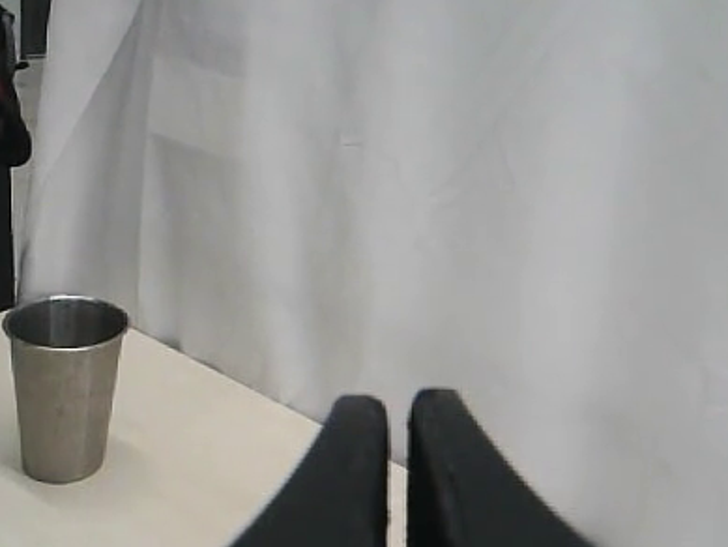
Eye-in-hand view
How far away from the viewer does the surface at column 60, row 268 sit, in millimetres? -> ~975 millimetres
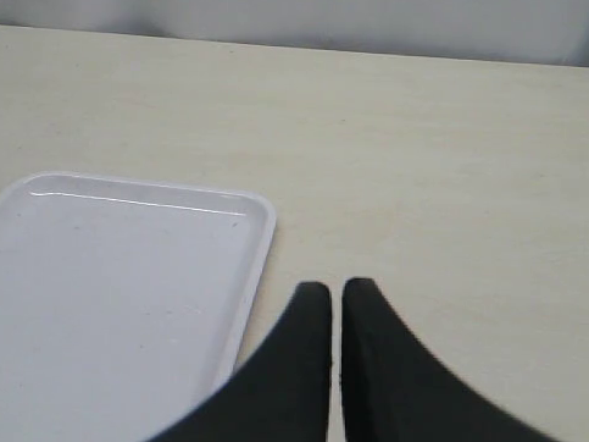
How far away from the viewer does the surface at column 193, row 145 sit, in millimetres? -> ~498 millimetres
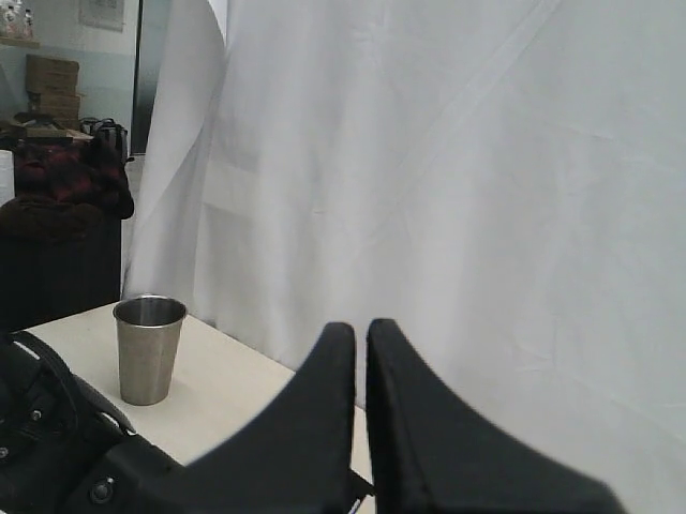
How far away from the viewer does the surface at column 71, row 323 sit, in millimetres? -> ~865 millimetres
